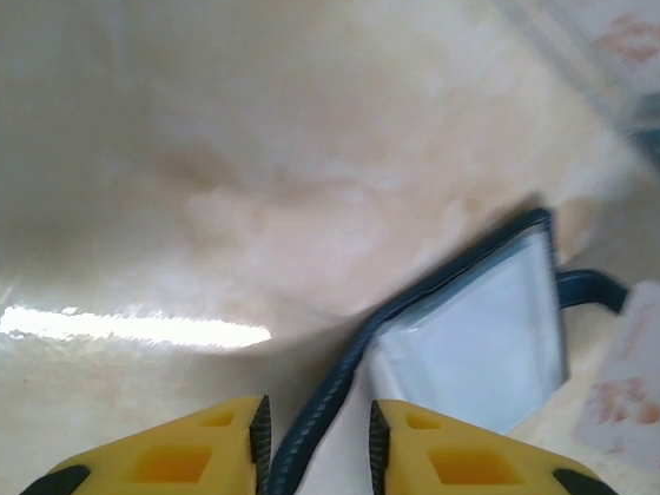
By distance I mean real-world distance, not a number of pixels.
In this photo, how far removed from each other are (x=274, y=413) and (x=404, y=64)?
0.116 metres

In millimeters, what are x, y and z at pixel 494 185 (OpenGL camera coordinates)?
(57, 21, -162)

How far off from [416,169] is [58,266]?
0.102 m

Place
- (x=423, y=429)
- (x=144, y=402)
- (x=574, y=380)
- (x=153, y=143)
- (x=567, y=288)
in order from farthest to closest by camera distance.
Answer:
(x=574, y=380)
(x=567, y=288)
(x=144, y=402)
(x=153, y=143)
(x=423, y=429)

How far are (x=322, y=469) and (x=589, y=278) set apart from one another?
0.141m

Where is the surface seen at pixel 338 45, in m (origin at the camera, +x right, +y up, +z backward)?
(0.002, 0.052, -0.118)

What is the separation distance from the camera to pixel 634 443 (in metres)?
0.191

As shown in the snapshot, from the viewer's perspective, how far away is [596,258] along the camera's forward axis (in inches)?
8.26

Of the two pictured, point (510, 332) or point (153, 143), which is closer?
point (153, 143)

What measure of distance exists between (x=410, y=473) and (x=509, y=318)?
129mm

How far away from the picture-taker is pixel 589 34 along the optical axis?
0.151m

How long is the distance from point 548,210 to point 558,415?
0.133 metres

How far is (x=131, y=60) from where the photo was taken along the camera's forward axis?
0.322 ft

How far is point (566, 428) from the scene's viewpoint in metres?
0.260

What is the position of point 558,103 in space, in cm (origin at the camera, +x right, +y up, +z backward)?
(7.9, 5.0, -16.2)

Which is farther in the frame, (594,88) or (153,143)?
(594,88)

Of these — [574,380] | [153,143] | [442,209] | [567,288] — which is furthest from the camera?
[574,380]

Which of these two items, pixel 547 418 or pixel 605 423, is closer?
pixel 605 423

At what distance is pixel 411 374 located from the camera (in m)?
0.164

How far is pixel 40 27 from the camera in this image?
3.49 inches

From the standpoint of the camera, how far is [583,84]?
0.536 feet

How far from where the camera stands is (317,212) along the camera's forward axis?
0.438ft

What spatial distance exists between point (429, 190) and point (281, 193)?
0.168 feet
